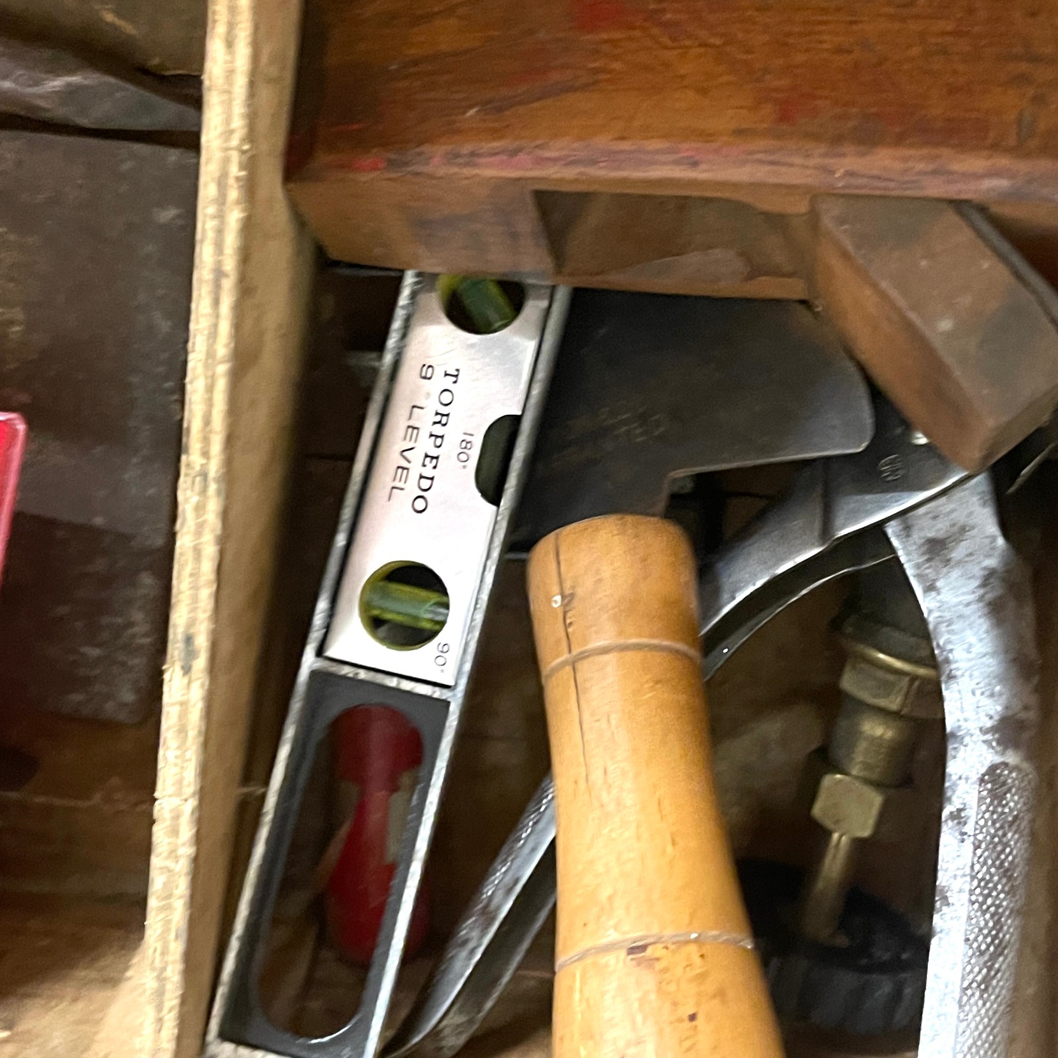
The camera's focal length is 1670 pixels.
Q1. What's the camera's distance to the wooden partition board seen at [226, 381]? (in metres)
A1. 0.317 m or so.

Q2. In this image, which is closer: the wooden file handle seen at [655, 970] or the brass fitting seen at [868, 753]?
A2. It looks like the wooden file handle is nearer.

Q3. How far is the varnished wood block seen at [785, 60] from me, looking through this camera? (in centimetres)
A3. Close to 30.3 cm.

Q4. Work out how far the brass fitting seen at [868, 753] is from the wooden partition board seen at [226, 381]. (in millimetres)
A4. That's roughly 173 mm.

